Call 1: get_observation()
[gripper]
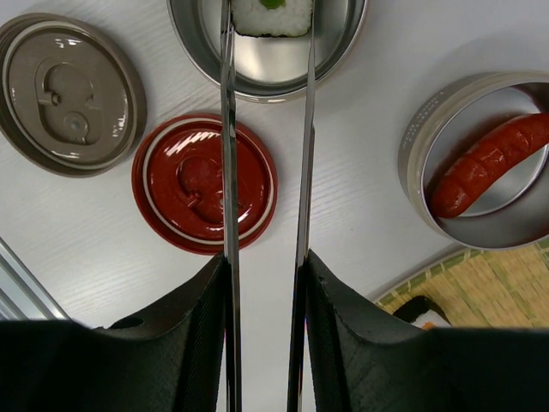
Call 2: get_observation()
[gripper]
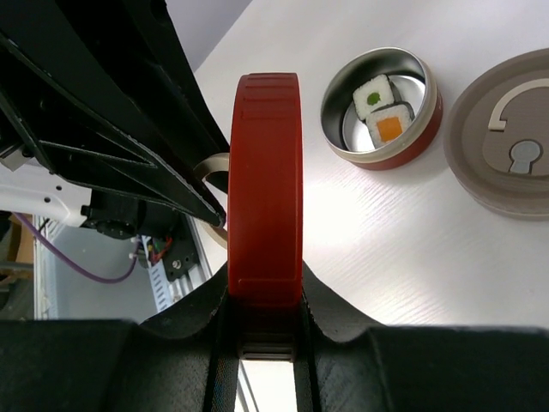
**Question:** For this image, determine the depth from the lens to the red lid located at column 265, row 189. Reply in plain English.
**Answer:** 89 mm from the camera.

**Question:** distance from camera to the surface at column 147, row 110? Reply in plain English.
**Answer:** Around 141 mm.

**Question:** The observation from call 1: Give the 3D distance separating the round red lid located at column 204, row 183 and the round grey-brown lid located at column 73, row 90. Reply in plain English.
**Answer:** The distance is about 121 mm.

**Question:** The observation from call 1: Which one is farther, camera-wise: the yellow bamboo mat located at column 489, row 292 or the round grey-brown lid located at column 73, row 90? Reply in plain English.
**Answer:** The yellow bamboo mat.

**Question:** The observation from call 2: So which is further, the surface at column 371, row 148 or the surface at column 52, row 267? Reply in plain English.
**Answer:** My answer is the surface at column 52, row 267.

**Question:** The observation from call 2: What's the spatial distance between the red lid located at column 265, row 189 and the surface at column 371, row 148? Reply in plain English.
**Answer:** Around 305 mm.

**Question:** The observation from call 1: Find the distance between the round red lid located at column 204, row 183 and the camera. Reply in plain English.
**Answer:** Approximately 276 mm.

